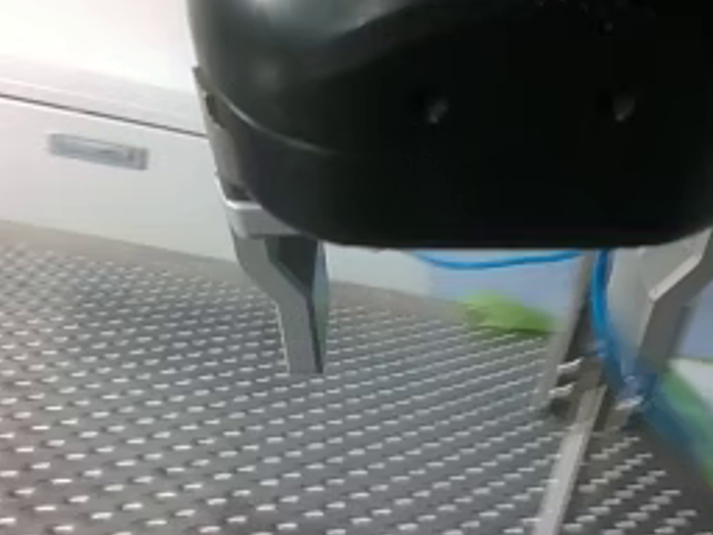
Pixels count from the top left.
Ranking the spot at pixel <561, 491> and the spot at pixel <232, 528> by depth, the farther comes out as the spot at pixel <232, 528>.
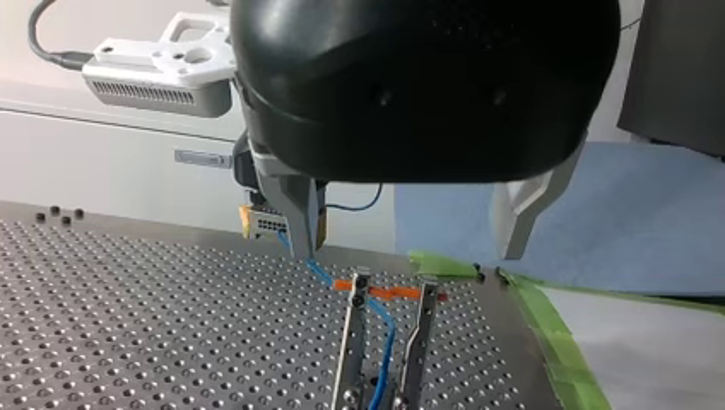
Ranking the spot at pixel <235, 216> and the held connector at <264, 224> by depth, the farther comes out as the spot at pixel <235, 216>.
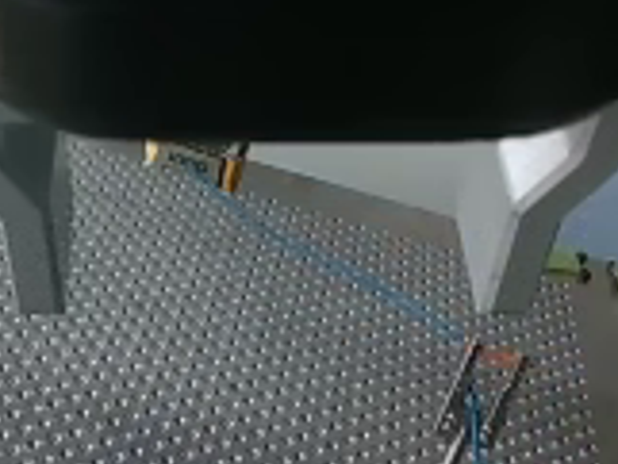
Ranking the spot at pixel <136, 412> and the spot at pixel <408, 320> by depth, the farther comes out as the spot at pixel <408, 320>.
